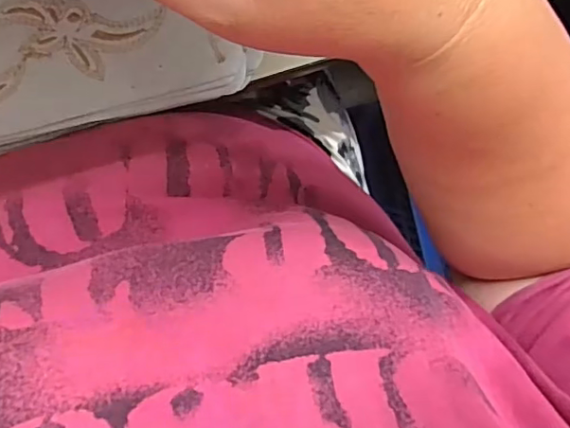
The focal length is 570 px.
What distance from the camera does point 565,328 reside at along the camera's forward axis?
0.24 m

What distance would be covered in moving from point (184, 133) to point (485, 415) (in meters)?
0.20

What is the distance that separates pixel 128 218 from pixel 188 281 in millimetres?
66

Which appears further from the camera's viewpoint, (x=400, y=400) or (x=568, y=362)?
(x=568, y=362)

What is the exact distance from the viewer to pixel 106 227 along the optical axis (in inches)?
10.95

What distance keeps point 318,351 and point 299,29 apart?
114 mm

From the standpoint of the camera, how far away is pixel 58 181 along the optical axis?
0.941 feet

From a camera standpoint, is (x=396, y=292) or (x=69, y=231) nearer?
(x=396, y=292)

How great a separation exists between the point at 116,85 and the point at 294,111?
192 millimetres

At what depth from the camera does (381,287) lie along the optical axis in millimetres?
224

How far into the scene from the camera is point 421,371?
20.3 cm

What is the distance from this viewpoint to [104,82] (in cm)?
31.8

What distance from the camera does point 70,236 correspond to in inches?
10.88

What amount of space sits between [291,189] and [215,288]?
0.11m

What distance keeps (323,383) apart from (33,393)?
9.6 centimetres

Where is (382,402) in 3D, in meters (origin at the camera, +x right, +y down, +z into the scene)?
(0.031, 0.061, 0.199)

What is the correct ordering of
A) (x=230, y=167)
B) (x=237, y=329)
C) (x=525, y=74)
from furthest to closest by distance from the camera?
1. (x=230, y=167)
2. (x=237, y=329)
3. (x=525, y=74)

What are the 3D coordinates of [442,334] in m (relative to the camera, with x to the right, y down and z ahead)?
(0.055, 0.041, 0.210)

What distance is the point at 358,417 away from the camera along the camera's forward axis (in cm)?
19.8

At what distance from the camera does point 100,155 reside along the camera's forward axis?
0.984ft

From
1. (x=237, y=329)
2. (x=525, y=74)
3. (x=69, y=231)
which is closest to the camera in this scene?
(x=525, y=74)

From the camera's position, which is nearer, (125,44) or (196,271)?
(196,271)

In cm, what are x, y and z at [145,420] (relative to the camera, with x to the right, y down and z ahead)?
(-4.7, 6.7, 19.8)
